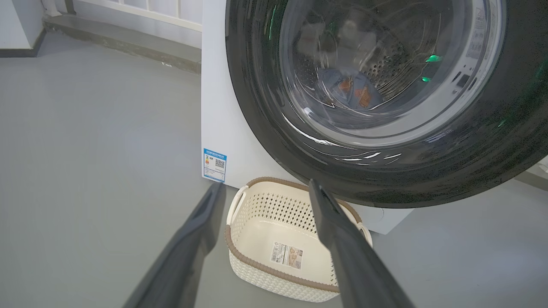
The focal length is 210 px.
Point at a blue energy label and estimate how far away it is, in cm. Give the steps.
Location: (214, 164)
Opposite edges: (202, 164), (226, 166)
Apparent span = √((226 − 202)² + (166 − 164)²) = 24 px
True span ≈ 7.1 cm
Depth = focal length × true span ÷ apparent span = 210 × 7.1 ÷ 24 = 62.1 cm
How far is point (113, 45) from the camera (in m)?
1.130
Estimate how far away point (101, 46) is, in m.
1.159
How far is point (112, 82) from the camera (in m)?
0.919
